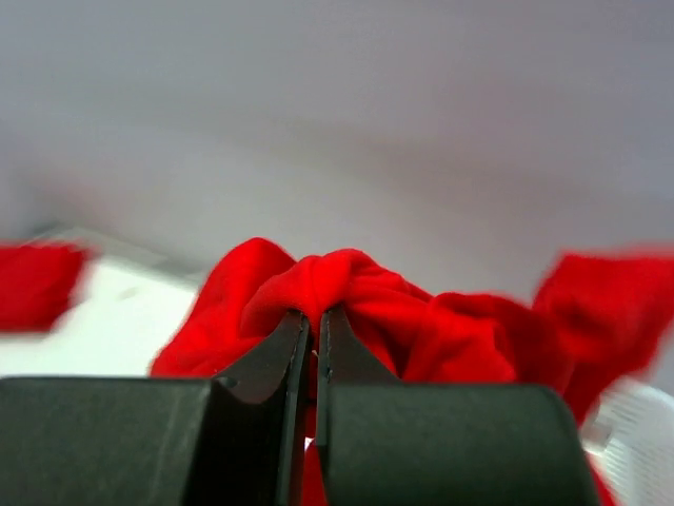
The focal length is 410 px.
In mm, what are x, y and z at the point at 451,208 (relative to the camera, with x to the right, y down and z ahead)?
(136, -61, 492)

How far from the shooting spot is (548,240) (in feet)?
1.56

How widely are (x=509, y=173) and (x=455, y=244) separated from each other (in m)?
0.12

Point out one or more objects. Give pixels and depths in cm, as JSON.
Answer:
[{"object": "red cloth", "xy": [363, 290], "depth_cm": 14.5}]

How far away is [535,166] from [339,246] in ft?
0.95

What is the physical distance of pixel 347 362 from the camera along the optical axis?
3.40 inches

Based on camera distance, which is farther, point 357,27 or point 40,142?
point 40,142

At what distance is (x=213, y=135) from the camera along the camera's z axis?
0.54 metres

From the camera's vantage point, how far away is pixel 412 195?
19.65 inches

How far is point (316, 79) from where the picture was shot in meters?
0.43

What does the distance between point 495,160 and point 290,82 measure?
0.23 metres

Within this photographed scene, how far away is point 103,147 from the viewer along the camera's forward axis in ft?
2.10

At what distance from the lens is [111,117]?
588mm

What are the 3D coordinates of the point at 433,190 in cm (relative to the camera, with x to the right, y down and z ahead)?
(11.2, -8.1, 48.3)

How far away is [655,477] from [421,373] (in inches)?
24.88

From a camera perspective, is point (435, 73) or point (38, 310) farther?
point (38, 310)

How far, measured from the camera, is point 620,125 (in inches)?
14.21

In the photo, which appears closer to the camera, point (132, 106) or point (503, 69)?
point (503, 69)
